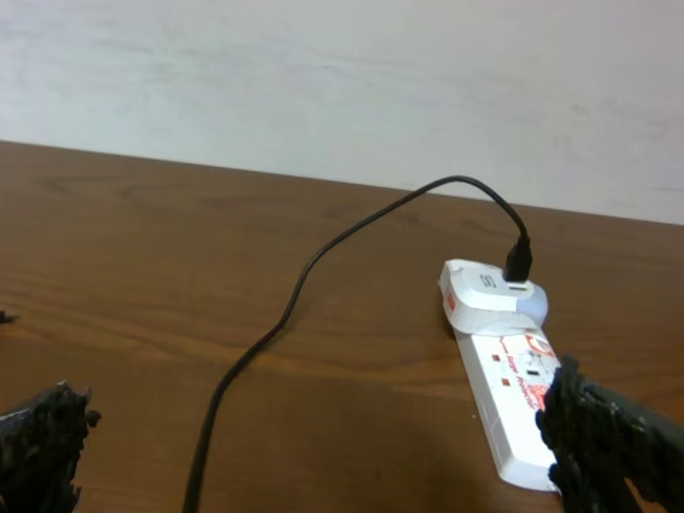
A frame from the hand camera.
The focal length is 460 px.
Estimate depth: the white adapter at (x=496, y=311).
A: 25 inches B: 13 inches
B
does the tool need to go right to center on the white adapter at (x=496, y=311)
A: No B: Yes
B
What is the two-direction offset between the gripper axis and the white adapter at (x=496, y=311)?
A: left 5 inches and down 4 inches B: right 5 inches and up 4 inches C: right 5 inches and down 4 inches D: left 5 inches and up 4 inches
C
